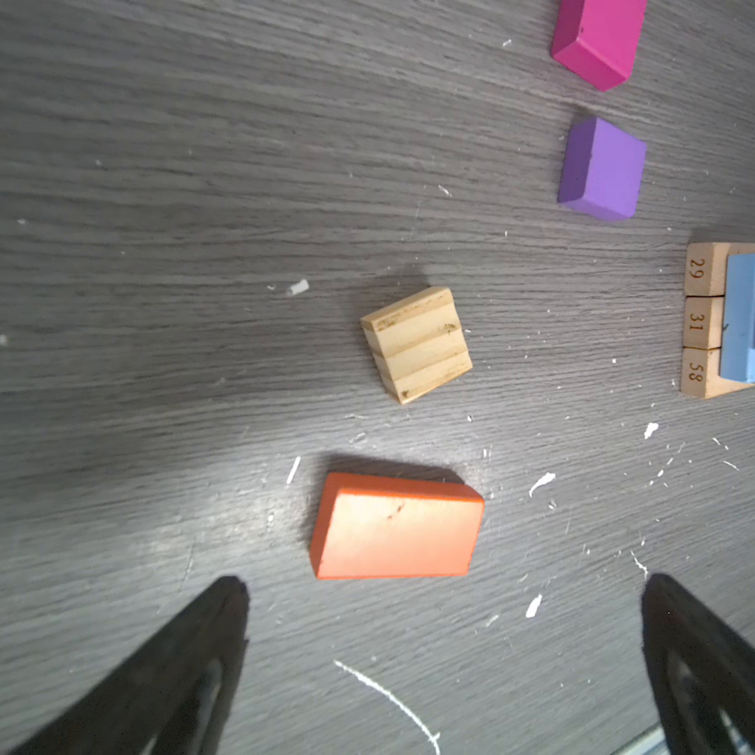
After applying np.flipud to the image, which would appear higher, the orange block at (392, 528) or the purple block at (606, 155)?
The orange block.
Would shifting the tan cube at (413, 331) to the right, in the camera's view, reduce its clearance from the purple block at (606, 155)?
Yes.
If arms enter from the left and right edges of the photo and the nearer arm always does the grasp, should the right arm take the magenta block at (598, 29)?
Yes.
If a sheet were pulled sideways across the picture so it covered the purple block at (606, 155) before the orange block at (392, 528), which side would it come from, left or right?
Right.
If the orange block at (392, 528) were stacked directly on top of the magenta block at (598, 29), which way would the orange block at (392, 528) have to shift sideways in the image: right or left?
Right.
